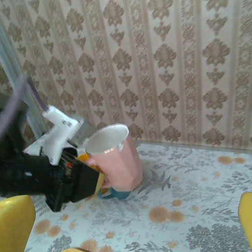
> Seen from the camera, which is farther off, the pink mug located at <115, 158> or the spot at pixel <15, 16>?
the spot at pixel <15, 16>
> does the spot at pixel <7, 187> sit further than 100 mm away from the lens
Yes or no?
yes
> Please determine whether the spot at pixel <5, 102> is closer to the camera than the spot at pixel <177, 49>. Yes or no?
yes
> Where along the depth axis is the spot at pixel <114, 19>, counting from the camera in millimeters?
~606 mm
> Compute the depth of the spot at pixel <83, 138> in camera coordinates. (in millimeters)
~301 mm
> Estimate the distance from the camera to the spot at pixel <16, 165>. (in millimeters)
~249 mm
